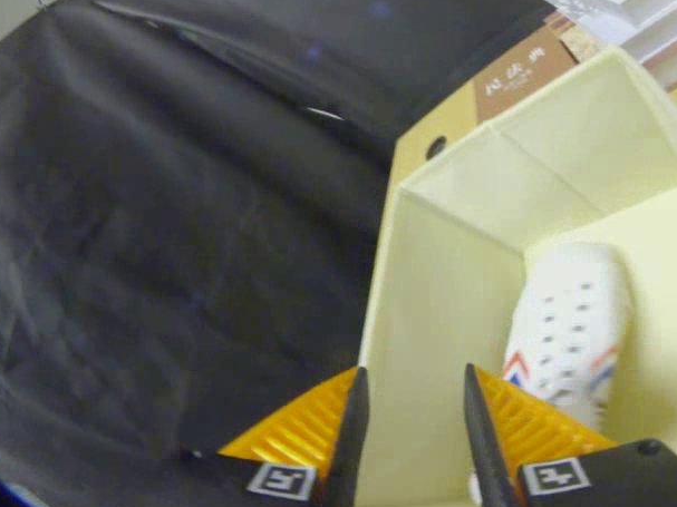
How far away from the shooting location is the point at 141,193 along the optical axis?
709 millimetres

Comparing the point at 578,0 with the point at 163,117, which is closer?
the point at 578,0

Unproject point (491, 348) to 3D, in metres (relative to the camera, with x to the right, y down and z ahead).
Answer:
(0.117, 0.089, 0.264)

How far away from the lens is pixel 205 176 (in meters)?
0.769

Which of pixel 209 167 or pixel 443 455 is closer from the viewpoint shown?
pixel 443 455

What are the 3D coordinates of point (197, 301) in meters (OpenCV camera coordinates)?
(-0.288, 0.111, 0.699)

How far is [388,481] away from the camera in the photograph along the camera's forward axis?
0.618 feet

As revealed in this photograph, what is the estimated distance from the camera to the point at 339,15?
2.332 feet

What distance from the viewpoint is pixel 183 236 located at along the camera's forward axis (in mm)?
725

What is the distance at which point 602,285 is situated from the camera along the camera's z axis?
0.635 ft

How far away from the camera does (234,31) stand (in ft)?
2.630

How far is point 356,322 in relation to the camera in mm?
815

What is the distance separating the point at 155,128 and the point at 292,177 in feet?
1.240

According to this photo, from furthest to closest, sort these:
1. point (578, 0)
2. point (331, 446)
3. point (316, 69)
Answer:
1. point (316, 69)
2. point (578, 0)
3. point (331, 446)

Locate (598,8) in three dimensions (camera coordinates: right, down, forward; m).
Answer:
(0.277, -0.329, 0.246)

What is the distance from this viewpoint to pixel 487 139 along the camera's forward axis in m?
0.207

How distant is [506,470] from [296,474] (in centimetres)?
5.0

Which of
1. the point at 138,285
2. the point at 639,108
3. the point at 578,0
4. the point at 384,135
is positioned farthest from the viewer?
the point at 384,135

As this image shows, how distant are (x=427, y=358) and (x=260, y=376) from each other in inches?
21.66

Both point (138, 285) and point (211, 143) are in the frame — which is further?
point (211, 143)

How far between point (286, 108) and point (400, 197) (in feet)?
2.509

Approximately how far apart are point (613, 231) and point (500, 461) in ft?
0.898

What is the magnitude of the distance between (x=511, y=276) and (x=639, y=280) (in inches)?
4.63
